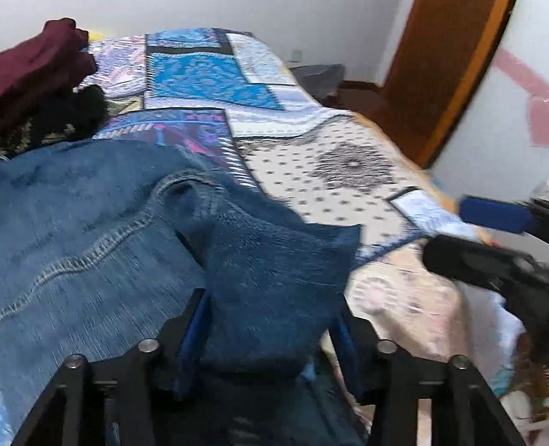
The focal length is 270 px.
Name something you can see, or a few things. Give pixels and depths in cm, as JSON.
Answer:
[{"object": "wooden door", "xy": [453, 51], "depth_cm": 114.0}, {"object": "patterned bedspread", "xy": [354, 167], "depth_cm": 29.0}]

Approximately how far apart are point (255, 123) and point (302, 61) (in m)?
1.473

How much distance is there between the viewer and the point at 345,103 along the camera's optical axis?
1.648 metres

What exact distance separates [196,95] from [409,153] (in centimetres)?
143.3

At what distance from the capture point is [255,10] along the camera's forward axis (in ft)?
3.637

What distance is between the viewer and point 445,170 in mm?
1045

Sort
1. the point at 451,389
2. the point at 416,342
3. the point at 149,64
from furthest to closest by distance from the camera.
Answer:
the point at 149,64, the point at 416,342, the point at 451,389

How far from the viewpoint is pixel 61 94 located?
0.684ft

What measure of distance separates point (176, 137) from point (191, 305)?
10.84 inches

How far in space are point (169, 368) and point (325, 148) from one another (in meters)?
0.318

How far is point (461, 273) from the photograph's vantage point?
0.090m

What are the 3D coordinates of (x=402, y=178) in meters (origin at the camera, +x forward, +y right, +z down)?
(0.275, 0.147, -0.052)

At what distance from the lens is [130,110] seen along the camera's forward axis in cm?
31.7

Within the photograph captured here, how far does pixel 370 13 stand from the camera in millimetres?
1328

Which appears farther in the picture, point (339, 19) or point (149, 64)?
point (339, 19)

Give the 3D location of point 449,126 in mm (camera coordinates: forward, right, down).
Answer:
(925, 770, -432)

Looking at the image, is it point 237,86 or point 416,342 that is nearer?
point 416,342

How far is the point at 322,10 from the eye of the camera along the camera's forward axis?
1.223 m
